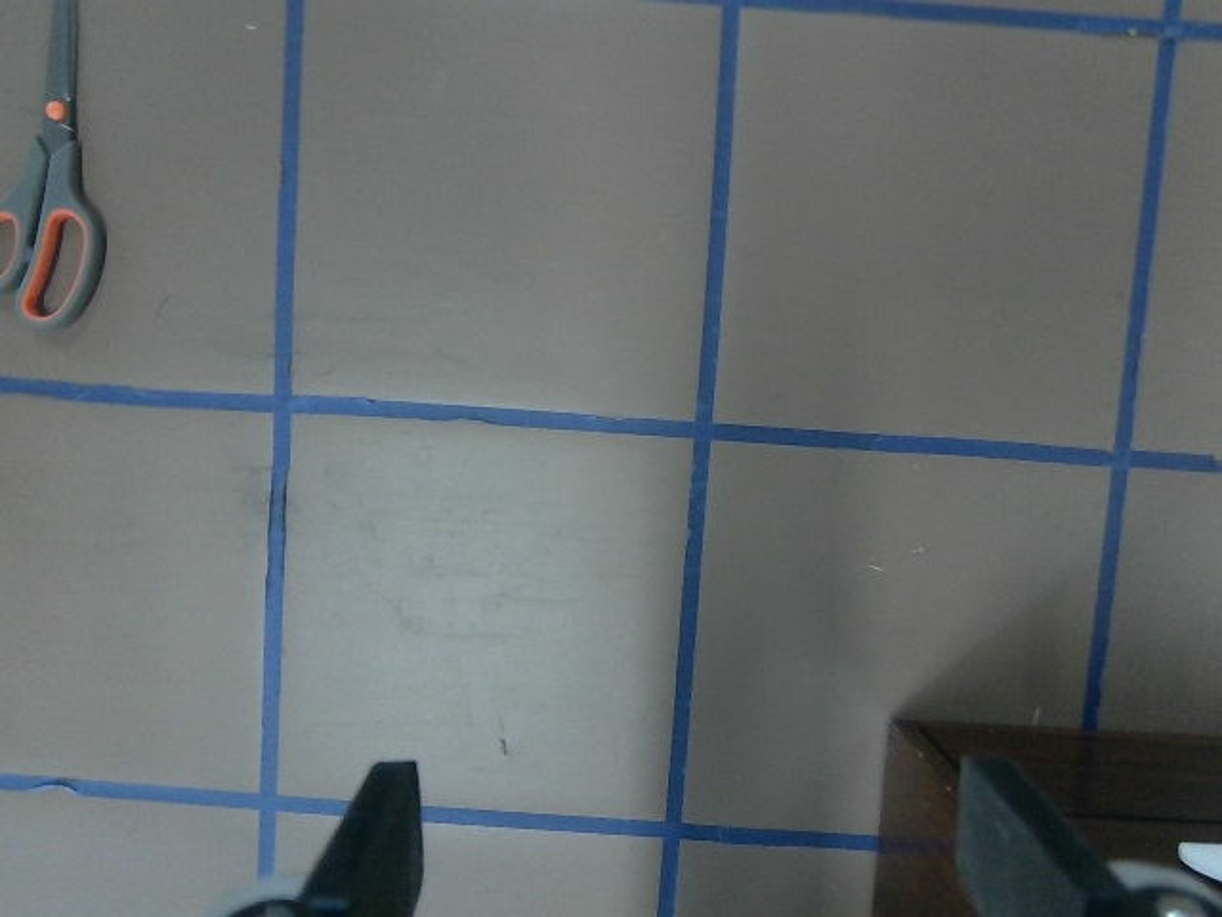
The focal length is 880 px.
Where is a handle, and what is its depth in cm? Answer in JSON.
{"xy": [65, 205], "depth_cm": 49.2}
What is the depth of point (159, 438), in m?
0.509
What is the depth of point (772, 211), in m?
0.498
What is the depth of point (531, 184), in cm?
49.7
